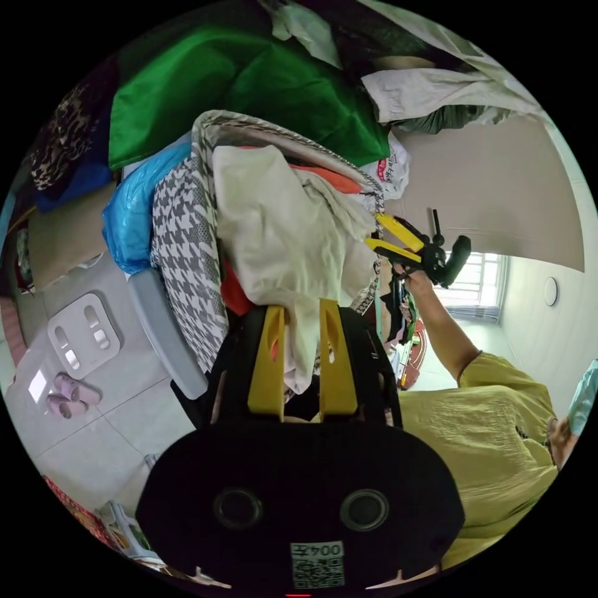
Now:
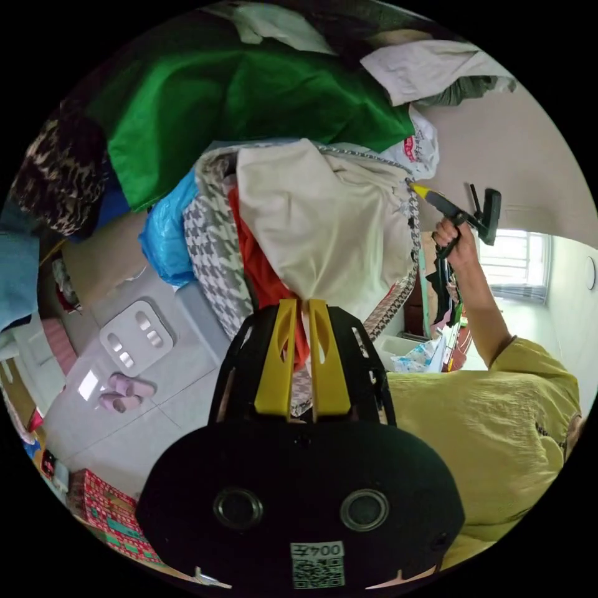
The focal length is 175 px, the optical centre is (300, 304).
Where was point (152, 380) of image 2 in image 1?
[97, 386]
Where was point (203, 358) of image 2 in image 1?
[152, 366]
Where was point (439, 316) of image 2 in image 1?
[392, 334]
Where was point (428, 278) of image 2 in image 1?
[382, 298]
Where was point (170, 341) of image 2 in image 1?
[117, 344]
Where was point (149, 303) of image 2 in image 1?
[99, 297]
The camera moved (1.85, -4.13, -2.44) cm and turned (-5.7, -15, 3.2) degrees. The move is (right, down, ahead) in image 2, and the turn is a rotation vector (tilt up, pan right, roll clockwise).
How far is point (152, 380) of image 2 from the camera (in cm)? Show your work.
In image 1: (97, 386)
Lens distortion: too large to triangulate
Depth: about 84.2 cm
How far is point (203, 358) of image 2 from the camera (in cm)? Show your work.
In image 1: (152, 366)
Lens distortion: too large to triangulate
Depth: about 106.0 cm
